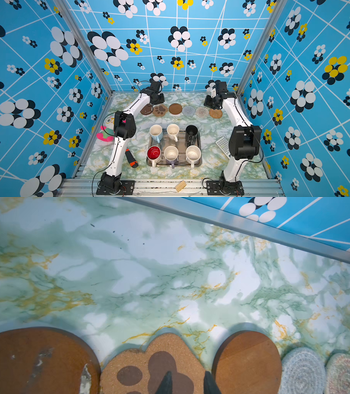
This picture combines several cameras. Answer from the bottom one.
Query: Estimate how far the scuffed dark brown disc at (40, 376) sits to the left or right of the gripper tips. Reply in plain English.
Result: Should be 13.2 centimetres left.
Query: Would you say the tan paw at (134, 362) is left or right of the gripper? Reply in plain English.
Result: Left, that's it.
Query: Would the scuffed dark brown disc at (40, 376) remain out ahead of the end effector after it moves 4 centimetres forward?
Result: Nope
